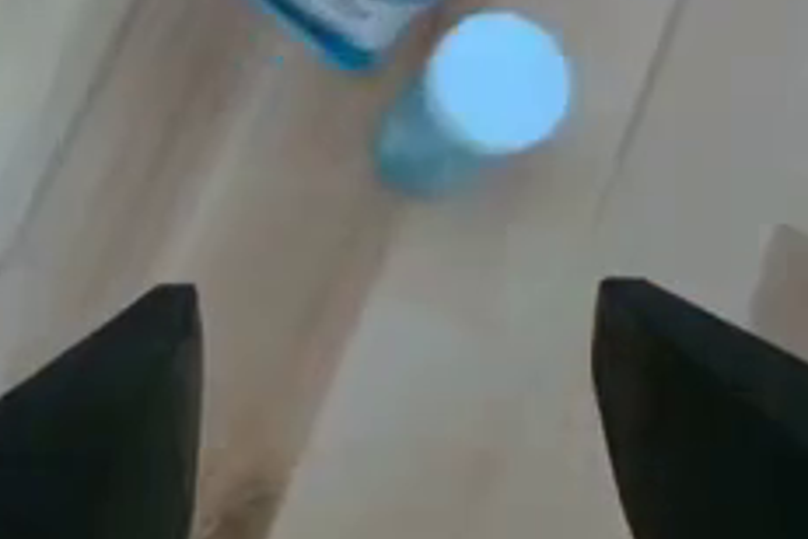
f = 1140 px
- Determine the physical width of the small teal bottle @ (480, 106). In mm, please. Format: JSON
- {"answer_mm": 22}
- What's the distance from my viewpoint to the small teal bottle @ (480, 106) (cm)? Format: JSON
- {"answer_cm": 20.7}
